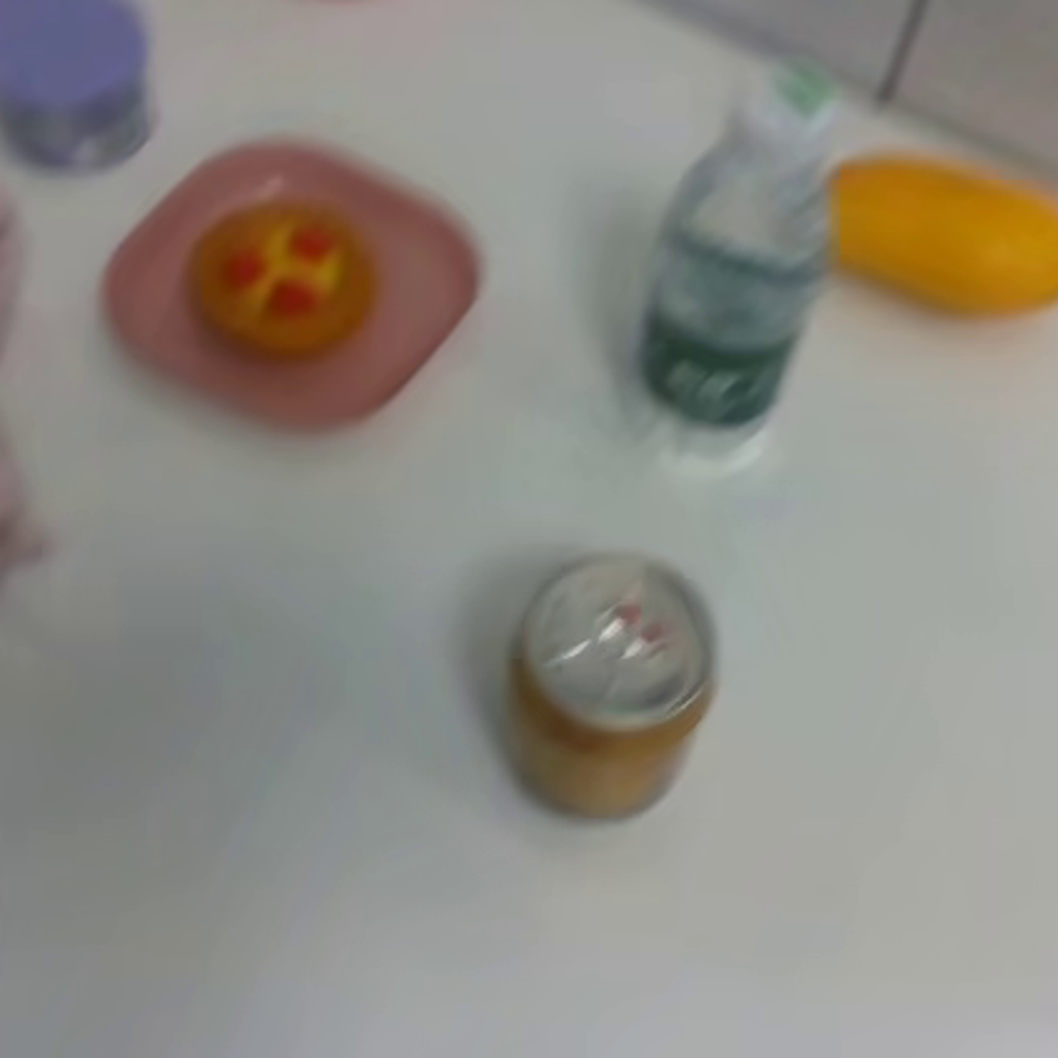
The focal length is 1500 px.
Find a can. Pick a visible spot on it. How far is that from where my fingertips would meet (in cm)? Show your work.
Where the fingertips would meet: at (574, 854), depth ≈ 12.0 cm
Can: at (612, 664), depth ≈ 45.1 cm
Forward = object depth - fingertip depth = 45.1 - 12.0 = 33.1 cm
Right of the fingertips ≈ 2.5 cm
Down from the fingertips ≈ 2.8 cm
Total distance = √(forward² + right² + down²) = √(33.1² + 2.5² + 2.8²) = 33.3 cm
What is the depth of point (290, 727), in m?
0.517
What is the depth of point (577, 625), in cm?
45.6
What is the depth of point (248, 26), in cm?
70.1
